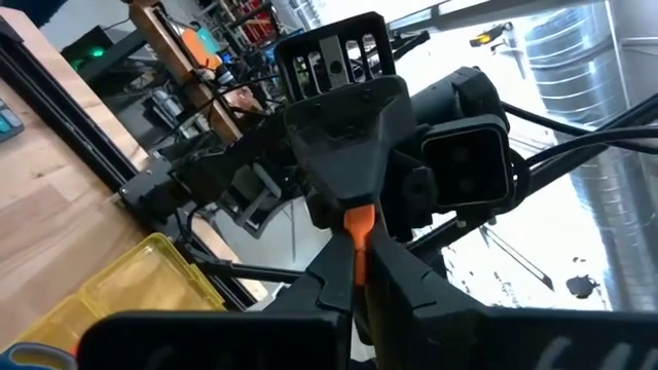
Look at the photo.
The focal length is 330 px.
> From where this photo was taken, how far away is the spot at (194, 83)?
1469 mm or so.
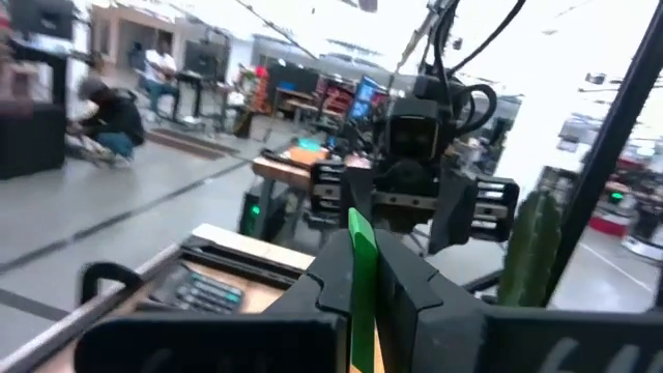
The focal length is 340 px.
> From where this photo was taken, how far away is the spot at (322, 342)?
37 mm or so.
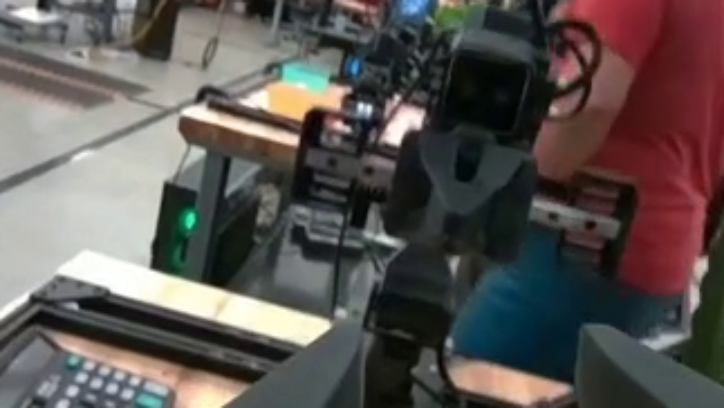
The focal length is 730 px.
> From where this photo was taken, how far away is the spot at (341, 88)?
2274 mm or so.
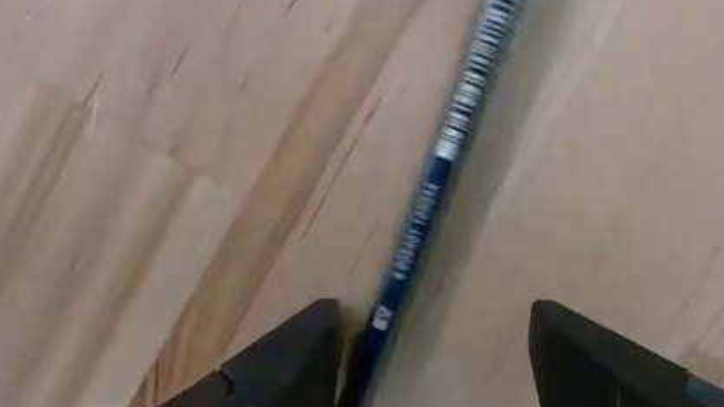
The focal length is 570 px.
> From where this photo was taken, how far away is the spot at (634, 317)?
112 mm or so.
